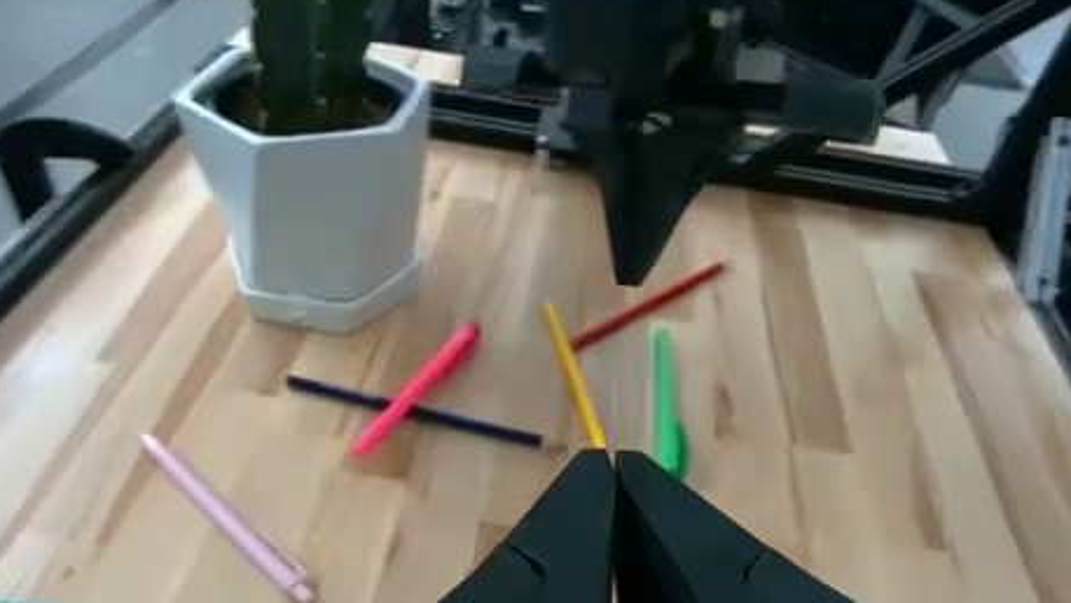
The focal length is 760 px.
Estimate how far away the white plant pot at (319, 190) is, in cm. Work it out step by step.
Physical span ~ 12.5 cm
Edges: (209, 186), (419, 197)
Span in pixels = sqrt((419 - 209)**2 + (197 - 186)**2) = 210 px
Distance = focal length * physical span / span in pixels = 760 * 12.5 / 210 = 45.2 cm
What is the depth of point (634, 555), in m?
0.086
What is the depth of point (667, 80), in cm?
30.0
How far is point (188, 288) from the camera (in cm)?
51.3
